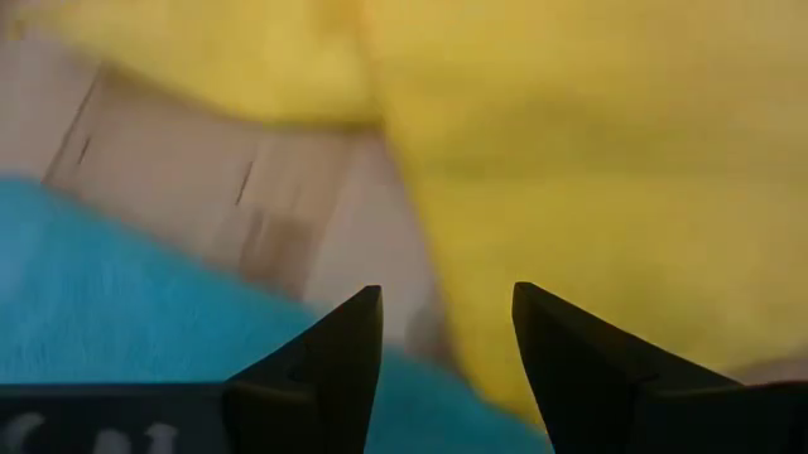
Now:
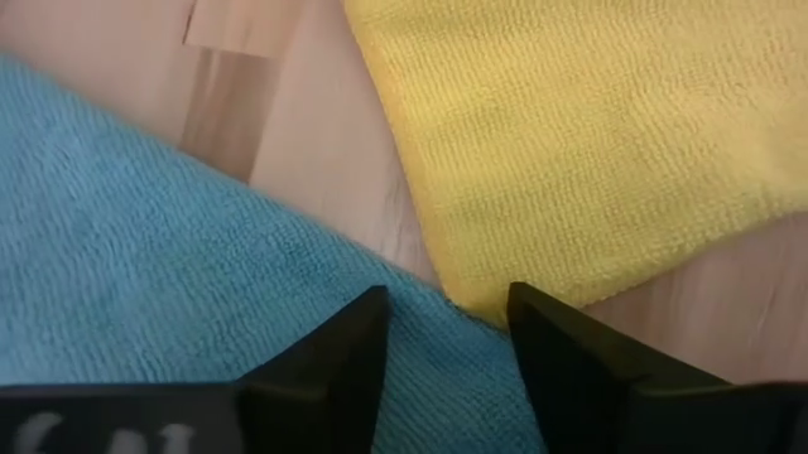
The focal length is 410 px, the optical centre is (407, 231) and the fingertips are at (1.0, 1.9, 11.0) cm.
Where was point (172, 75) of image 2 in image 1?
[225, 231]
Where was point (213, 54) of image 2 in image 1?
[264, 217]
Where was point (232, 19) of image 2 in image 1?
[283, 189]
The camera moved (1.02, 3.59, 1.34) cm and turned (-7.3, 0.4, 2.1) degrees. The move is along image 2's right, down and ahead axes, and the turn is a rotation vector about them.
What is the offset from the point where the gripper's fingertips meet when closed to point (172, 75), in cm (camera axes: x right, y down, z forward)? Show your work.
Match in image 1: (225, 231)
Lens distortion: small
Corrected for the turn = (225, 231) rotated by (7.3, -0.4, -2.1) degrees = (219, 185)
Disparity in y = 185 - 75 = 110 px
Pixels from centre = 185 - 231 = -46 px
Depth = (focal length * move down - pixels from centre * move ahead) / disparity = (410 * 3.59 - (-46) * 1.34) / 110 = (1471.9 - (-61.64)) / 110 = 1533.54 / 110 = 13.9 cm
Right of the camera ≈ -8.1 cm
Down from the camera ≈ -5.4 cm
From the fingertips = (right, down, depth) - fingertips = (-8.1, -5.4, 13.9) - (1.0, 1.9, 11.0) = (-9.1, -7.3, 2.9) cm
Between the fingers? no
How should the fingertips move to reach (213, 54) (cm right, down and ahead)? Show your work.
Match in image 1: (264, 217)
Lens distortion: small
Corrected for the turn = (264, 217) rotated by (7.3, -0.4, -2.1) degrees = (258, 170)
Disparity in y = 170 - 54 = 116 px
Pixels from centre = 170 - 231 = -61 px
Depth = (focal length * move down - pixels from centre * move ahead) / disparity = (410 * 3.59 - (-61) * 1.34) / 116 = (1471.9 - (-81.74)) / 116 = 1553.64 / 116 = 13.4 cm
Right of the camera = (x - centre x) * depth / focal length = (213 - 407) * 13.4 / 410 = -6.3 cm
Down from the camera = (y - centre y) * depth / focal length = (54 - 231) * 13.4 / 410 = -5.8 cm
From the fingertips = (right, down, depth) - fingertips = (-6.3, -5.8, 13.4) - (1.0, 1.9, 11.0) = (-7.3, -7.7, 2.4) cm
Between the fingers? no
